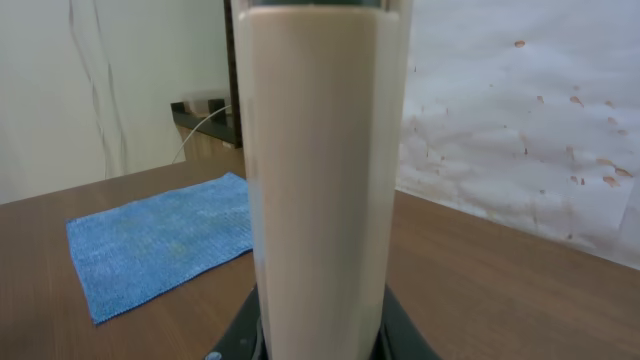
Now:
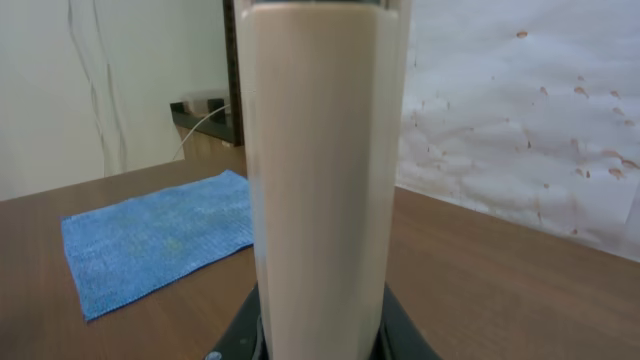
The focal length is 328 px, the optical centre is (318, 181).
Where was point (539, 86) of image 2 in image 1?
[536, 95]
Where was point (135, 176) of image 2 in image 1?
[138, 178]
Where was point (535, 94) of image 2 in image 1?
[532, 102]
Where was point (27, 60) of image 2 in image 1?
[28, 61]
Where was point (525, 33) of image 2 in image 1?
[523, 42]
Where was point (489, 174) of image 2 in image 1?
[487, 179]
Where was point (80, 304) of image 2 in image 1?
[88, 308]
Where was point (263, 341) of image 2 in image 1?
on the gripper
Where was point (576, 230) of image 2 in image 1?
[571, 235]
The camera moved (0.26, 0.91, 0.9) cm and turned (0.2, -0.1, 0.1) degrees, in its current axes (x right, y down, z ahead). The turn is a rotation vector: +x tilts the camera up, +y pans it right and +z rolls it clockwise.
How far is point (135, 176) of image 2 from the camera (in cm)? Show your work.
Match in image 1: (138, 178)
Lens distortion: small
With the camera's turn undone = (138, 178) rotated by (-0.2, 0.1, -0.1) degrees = (139, 179)
Disparity in x = 139 - 135 = 4 px, too small to triangulate
Depth ≈ 73.2 cm
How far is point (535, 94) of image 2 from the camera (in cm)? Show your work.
Match in image 1: (532, 102)
Lens distortion: small
With the camera's turn undone = (532, 102) rotated by (-0.2, 0.1, -0.1) degrees = (533, 103)
Disparity in y = 103 - 94 = 9 px, too small to triangulate
Depth ≈ 40.7 cm
